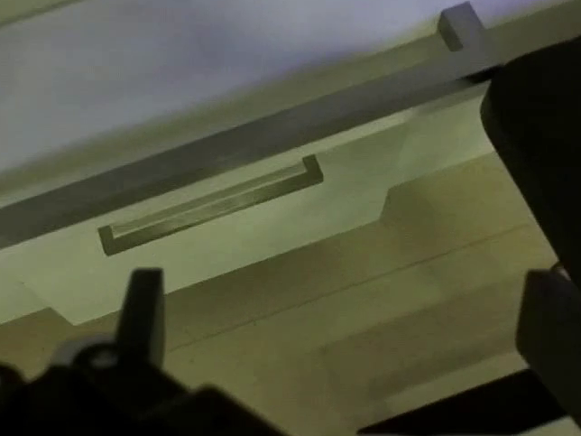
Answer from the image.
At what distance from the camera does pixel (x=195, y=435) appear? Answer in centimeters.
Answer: Around 8.8cm
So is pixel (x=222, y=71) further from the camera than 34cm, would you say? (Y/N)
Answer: N
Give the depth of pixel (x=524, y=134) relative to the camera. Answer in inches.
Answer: Around 10.2in
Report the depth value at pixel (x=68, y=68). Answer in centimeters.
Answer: Around 22.6cm
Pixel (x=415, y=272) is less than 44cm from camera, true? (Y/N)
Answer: N
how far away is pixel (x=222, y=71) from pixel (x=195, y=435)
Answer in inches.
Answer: Around 7.7in
